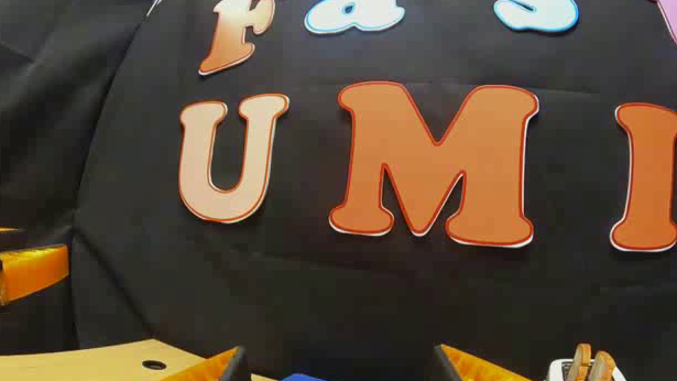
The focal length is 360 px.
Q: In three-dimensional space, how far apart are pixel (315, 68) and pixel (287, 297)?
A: They're about 50.0cm apart.
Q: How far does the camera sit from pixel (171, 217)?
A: It's roughly 69.1cm from the lens.
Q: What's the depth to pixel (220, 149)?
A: Looks like 67.9cm.
